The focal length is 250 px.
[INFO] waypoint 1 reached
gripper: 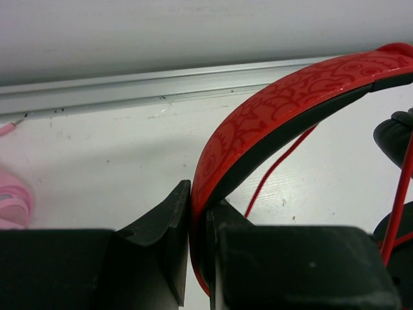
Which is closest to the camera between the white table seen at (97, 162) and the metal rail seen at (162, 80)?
white table
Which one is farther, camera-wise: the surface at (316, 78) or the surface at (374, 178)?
surface at (374, 178)
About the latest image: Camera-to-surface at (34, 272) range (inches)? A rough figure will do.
1
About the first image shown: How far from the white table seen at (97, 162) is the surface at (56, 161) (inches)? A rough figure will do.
2
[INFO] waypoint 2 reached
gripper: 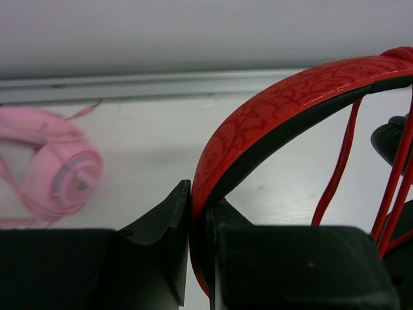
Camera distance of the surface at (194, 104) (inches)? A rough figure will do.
17
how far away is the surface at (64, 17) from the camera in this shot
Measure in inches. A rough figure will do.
13
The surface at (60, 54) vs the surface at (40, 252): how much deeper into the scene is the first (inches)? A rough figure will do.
15
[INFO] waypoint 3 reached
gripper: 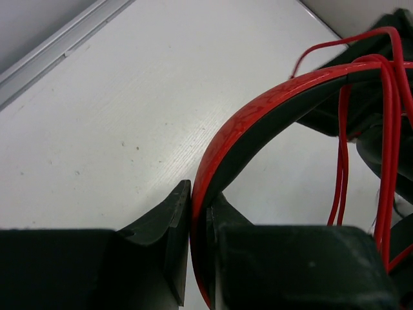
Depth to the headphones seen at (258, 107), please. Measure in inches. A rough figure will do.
4
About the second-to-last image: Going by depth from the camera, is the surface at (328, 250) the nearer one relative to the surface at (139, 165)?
yep
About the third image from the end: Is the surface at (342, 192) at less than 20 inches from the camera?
yep
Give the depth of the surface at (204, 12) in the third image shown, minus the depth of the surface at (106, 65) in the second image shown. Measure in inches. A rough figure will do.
4
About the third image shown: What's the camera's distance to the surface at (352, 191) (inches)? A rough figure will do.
21
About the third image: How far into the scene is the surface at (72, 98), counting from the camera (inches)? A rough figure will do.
17
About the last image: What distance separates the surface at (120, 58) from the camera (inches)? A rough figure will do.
19
